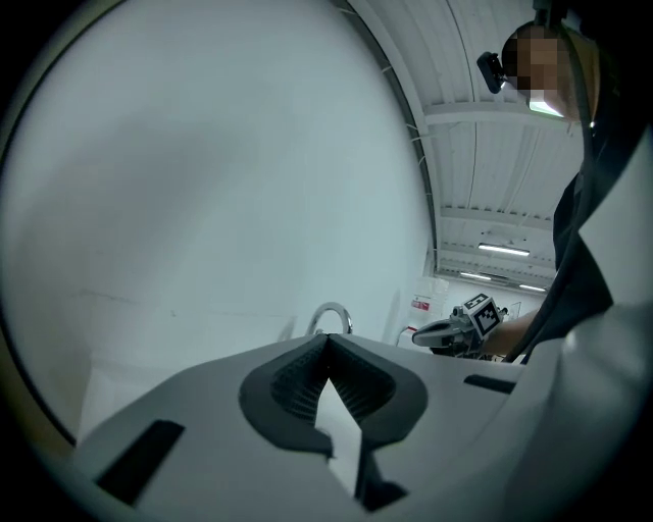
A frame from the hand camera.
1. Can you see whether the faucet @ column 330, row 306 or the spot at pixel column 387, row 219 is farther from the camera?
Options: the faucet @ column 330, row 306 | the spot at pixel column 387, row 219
the spot at pixel column 387, row 219
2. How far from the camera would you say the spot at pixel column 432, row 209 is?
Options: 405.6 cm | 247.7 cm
247.7 cm
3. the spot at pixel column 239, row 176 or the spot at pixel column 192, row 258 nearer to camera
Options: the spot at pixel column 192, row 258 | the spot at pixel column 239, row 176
the spot at pixel column 192, row 258
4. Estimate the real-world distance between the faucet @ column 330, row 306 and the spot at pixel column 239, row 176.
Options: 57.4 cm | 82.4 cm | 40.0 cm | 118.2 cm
40.0 cm
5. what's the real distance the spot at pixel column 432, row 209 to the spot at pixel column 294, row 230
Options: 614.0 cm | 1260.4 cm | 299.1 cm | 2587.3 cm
299.1 cm
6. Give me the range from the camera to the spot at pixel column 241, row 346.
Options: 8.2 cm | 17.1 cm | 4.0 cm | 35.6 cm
35.6 cm
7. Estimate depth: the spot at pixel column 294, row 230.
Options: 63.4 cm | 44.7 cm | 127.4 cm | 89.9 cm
44.7 cm
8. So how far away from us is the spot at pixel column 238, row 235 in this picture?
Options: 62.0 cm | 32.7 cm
32.7 cm
